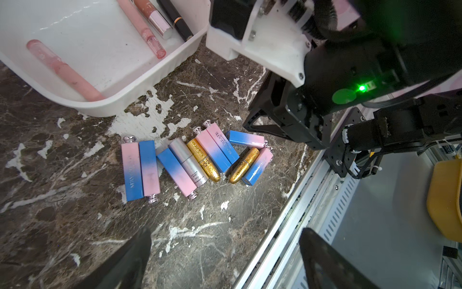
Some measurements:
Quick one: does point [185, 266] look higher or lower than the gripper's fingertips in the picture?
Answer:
Point [185, 266] is lower in the picture.
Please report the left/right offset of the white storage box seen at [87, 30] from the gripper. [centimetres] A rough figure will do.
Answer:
20 cm to the left to line up with the white storage box seen at [87, 30].
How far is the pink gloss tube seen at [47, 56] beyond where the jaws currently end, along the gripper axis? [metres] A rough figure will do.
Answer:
I'd say 0.17 m.
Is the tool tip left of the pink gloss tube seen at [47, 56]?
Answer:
No.
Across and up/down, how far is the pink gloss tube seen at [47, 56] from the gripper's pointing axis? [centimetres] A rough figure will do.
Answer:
To center the pink gloss tube seen at [47, 56] on the tool axis, the gripper moves 23 cm to the left and 9 cm up.
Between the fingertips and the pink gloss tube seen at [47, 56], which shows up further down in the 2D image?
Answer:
In the 2D image, the fingertips appear further down.
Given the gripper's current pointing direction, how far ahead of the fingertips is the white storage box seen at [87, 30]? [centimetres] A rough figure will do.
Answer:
22 cm forward.
